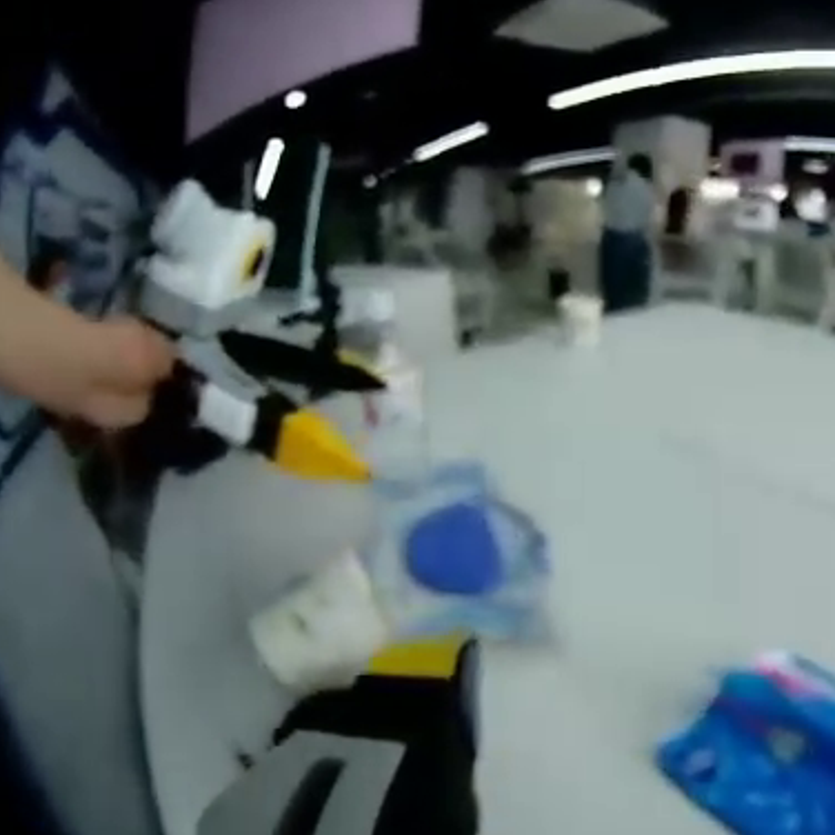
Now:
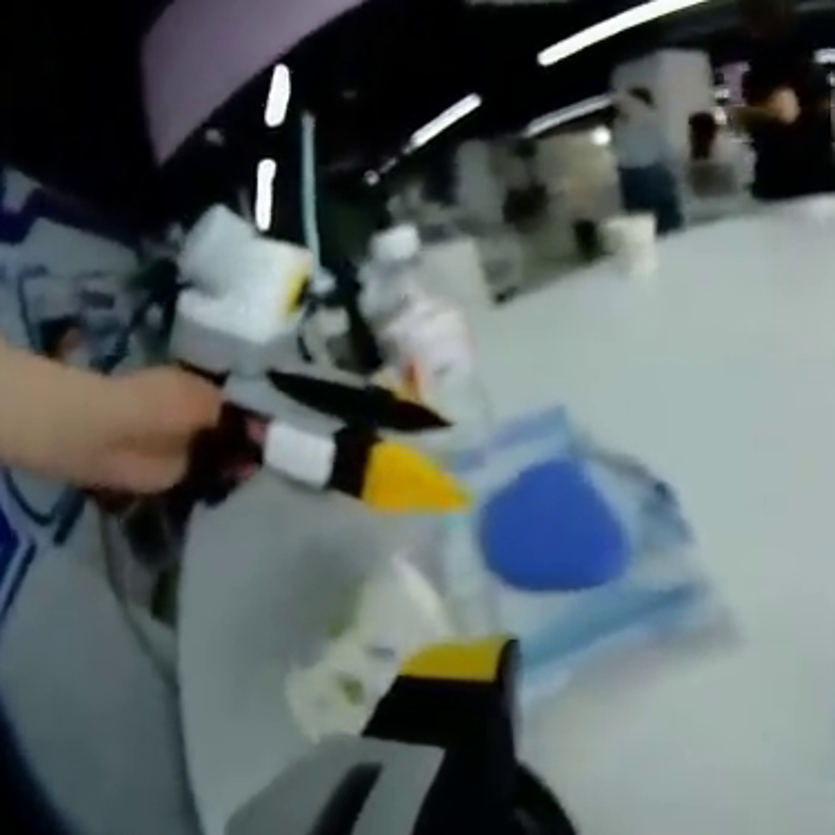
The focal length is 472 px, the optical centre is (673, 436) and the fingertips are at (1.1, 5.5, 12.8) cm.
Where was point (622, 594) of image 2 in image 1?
[491, 604]
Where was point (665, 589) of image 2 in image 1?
[521, 606]
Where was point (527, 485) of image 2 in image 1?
[444, 517]
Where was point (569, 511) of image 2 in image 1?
[469, 541]
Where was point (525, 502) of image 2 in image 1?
[440, 529]
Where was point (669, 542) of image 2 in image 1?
[534, 574]
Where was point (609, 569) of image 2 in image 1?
[487, 586]
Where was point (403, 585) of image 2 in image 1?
[346, 572]
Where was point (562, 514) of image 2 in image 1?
[464, 541]
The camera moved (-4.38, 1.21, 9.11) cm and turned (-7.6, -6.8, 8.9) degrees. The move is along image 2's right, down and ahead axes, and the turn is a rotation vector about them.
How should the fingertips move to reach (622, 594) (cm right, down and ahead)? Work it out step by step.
Match in image 1: (491, 604)
Lens distortion: too large to triangulate
Estimated depth ≈ 20.2 cm
Right of the camera ≈ -2.3 cm
Down from the camera ≈ 7.1 cm
Offset = (right, down, depth) - fingertips = (-2.3, 7.1, 20.2) - (1.1, 5.5, 12.8) = (-3.4, 1.6, 7.4) cm
Between the fingers? no
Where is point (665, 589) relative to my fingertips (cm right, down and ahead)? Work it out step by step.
Match in image 1: (521, 606)
Lens distortion: too large to triangulate
Estimated depth ≈ 19.8 cm
Right of the camera ≈ -0.4 cm
Down from the camera ≈ 6.7 cm
Offset = (right, down, depth) - fingertips = (-0.4, 6.7, 19.8) - (1.1, 5.5, 12.8) = (-1.5, 1.2, 7.0) cm
Between the fingers? no
